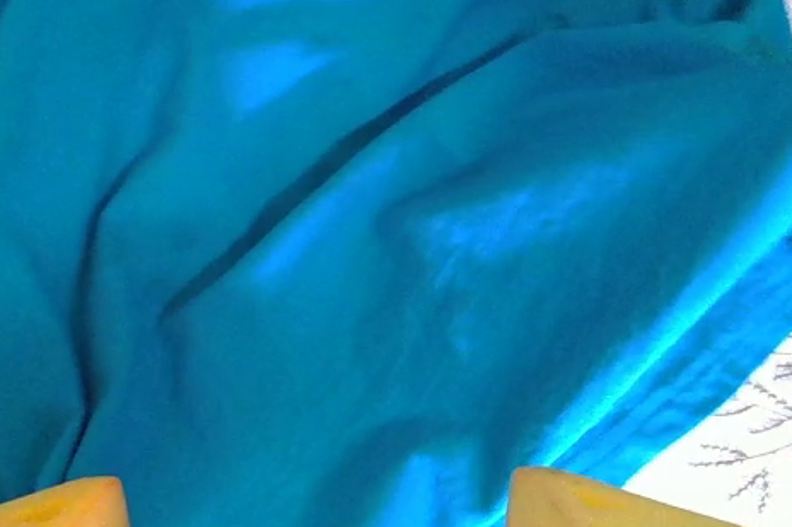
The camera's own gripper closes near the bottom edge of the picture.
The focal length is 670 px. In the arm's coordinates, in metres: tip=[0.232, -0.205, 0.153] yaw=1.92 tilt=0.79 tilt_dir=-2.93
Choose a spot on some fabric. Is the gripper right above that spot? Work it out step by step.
Fabric: at (232, 176)
Going straight down, the gripper lands at: (267, 499)
Offset right in the picture ≈ -0.012 m
Offset up in the picture ≈ 0.111 m
Picture right, in the arm's axes = (cos(yaw), sin(yaw)) = (cos(1.92), sin(1.92)) = (-0.342, 0.940)
Picture up, in the arm's axes = (-sin(yaw), cos(yaw)) = (-0.940, -0.342)
Move = offset right × picture right + offset up × picture up = -0.012 × (-0.342, 0.940) + 0.111 × (-0.940, -0.342) = (-0.100, -0.049) m
Target = tip + move = (0.232, -0.205) + (-0.100, -0.049) = (0.132, -0.254) m
Distance to move = √((-0.100)² + (-0.049)²) = 0.111 m
Lined up (within 0.02 m)? 0.111 ≥ 0.02, so no
